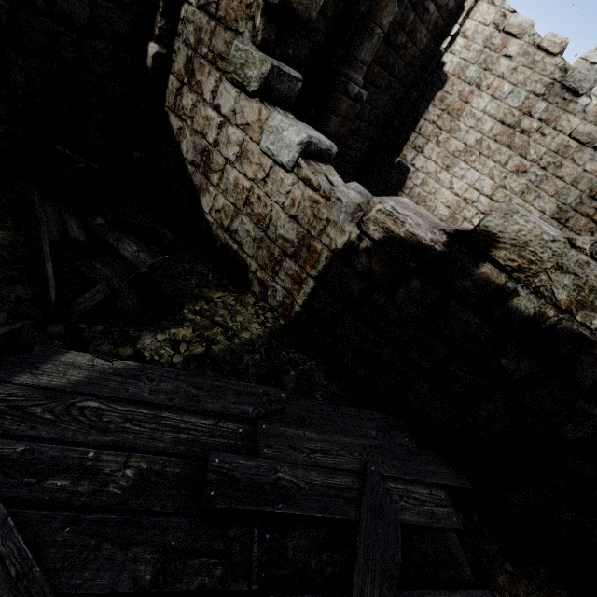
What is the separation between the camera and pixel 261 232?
442 cm

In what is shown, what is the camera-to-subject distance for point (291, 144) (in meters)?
3.74

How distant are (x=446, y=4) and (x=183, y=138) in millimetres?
9650

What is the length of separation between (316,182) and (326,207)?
0.34 metres

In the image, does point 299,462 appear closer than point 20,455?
No

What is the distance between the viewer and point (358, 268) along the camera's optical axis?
3.66 metres

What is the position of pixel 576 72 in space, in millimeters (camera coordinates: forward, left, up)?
(8406, -7841, 6370)

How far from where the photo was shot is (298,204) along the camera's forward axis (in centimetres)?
394

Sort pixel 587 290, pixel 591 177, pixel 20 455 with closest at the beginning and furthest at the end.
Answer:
pixel 20 455, pixel 587 290, pixel 591 177

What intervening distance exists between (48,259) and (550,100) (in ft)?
42.4

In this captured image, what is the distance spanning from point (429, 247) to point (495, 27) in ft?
36.3

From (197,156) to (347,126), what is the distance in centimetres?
522

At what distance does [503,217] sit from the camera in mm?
2697

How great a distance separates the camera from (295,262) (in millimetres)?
4191

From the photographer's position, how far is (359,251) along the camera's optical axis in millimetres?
3598

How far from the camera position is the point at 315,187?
12.3 feet

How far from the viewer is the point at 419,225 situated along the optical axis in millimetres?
3131

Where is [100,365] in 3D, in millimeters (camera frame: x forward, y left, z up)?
(2609, 1733, -583)

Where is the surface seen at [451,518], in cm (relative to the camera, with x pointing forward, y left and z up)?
(292, -149, -215)

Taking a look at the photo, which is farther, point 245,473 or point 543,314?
point 543,314

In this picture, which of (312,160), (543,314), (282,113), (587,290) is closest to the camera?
(587,290)

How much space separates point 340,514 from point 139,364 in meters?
2.17

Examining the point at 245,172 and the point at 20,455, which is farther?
the point at 245,172
